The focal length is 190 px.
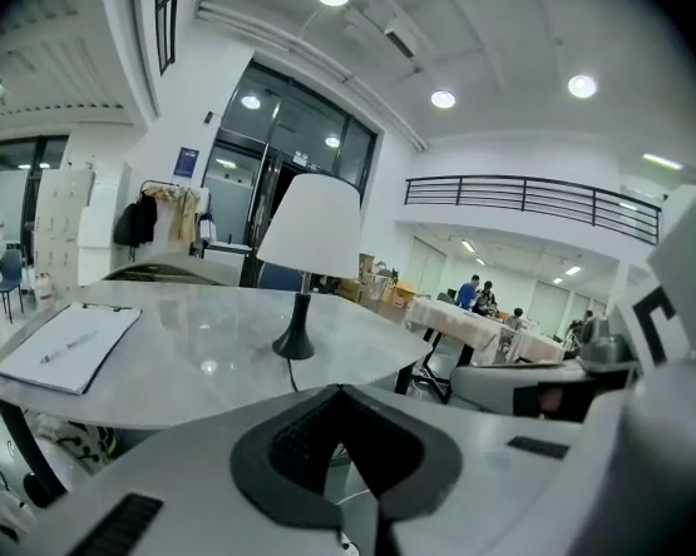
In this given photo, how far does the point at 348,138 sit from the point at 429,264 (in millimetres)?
4463

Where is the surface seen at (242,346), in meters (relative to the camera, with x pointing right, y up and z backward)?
(-0.231, -0.149, -0.364)

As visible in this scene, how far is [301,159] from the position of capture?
3.543 meters

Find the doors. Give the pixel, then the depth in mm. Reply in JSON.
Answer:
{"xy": [286, 174], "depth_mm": 3440}

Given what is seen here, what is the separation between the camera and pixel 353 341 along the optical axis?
0.540 m

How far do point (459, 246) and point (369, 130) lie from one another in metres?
4.364

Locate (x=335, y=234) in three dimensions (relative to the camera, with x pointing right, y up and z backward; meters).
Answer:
(-0.021, 0.075, -0.324)

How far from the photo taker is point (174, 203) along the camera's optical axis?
211.0 cm

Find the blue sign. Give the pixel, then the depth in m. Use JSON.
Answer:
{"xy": [184, 162], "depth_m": 2.098}

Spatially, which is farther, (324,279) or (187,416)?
(324,279)

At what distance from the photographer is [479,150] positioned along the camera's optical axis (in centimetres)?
381.2

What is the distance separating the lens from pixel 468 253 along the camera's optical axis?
18.487 ft

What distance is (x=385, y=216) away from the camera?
4.906 m

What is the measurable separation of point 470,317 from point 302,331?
154.6 cm

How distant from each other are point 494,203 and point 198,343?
17.108 feet

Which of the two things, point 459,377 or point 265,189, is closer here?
point 459,377

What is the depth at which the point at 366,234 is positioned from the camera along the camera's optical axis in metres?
4.627

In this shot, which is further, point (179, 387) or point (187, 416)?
point (179, 387)

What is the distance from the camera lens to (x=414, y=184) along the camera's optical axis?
5.096 meters
